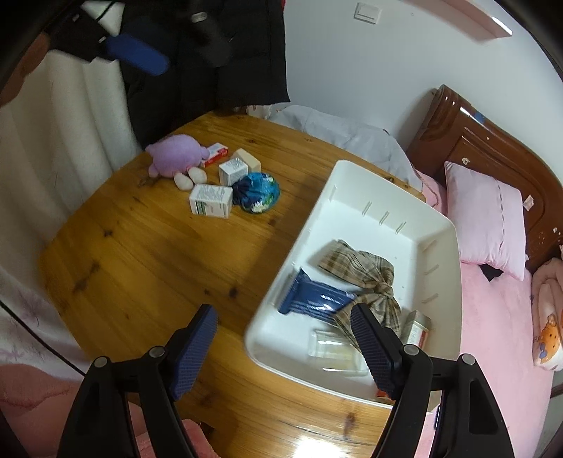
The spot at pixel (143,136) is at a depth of 44.1 cm.
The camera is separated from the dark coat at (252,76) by 41.9 cm.
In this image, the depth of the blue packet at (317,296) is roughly 24.0 cm.
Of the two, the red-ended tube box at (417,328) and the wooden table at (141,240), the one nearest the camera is the red-ended tube box.
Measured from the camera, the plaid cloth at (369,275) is 26.4 cm away.
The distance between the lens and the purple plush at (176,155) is 32.9 cm.
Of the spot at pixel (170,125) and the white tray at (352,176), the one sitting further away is the spot at pixel (170,125).
